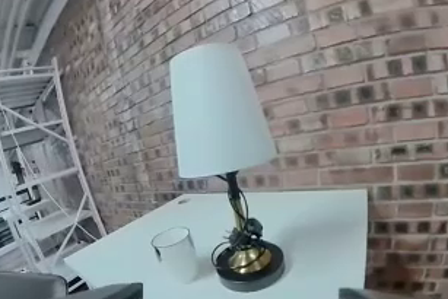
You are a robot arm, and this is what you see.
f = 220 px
open gripper how much for the white cup?
A. 6.4 centimeters B. 1.7 centimeters C. 3.3 centimeters
=> A.
I'd like the distance from the camera to the white cup.
A. 20.7 centimeters B. 37.2 centimeters
=> B.
the depth at the lamp at x=222, y=130?
A. 27.5 centimeters B. 41.9 centimeters C. 18.1 centimeters D. 63.7 centimeters
=> A.
